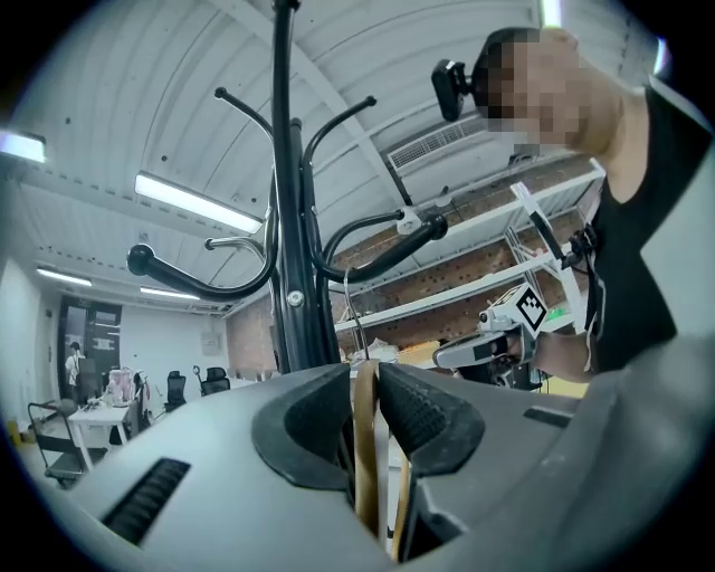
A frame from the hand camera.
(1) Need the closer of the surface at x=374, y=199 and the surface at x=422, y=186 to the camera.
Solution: the surface at x=422, y=186
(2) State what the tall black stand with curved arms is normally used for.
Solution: It is normally used for hanging up coats, hats and bags.
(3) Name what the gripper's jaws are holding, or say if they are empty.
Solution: A tan and white hanger-like strip
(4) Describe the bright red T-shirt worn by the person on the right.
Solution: The person on the right is wearing a black top, not a bright red T-shirt.
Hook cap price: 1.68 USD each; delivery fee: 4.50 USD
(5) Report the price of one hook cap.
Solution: One hook cap costs 1.68 USD.
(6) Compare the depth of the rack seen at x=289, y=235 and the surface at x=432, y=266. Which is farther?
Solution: the surface at x=432, y=266
